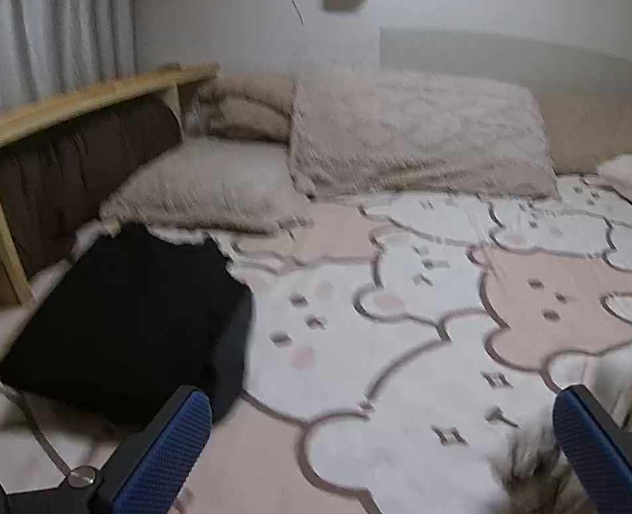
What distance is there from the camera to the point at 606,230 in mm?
704

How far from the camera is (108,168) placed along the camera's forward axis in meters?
0.781

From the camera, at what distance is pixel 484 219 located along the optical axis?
2.602ft

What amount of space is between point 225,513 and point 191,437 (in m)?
0.246

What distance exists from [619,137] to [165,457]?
137.6 cm

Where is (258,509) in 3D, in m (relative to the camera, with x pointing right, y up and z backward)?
(-0.055, -0.207, -0.291)

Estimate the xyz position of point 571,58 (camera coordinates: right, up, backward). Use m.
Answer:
(0.873, 0.723, -1.115)

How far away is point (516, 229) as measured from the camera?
74.0cm

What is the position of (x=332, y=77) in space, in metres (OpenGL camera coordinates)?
(0.032, 0.477, -1.016)

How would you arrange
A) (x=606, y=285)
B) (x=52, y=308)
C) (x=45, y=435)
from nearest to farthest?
(x=45, y=435) < (x=52, y=308) < (x=606, y=285)

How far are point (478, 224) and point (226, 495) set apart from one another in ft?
2.206

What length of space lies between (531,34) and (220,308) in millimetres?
1338

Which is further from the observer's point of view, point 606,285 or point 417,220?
point 417,220

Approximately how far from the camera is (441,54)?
3.927 feet

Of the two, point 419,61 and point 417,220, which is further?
point 419,61

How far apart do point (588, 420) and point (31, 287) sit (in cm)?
73.0

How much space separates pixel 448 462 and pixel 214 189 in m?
0.663

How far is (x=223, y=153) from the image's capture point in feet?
3.198

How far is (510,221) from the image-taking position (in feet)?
2.546

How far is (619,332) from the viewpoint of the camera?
43.9 centimetres

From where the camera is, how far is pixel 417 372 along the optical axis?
1.445 ft

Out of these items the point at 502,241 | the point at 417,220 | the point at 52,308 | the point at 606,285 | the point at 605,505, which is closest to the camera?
the point at 605,505

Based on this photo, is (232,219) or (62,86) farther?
(62,86)
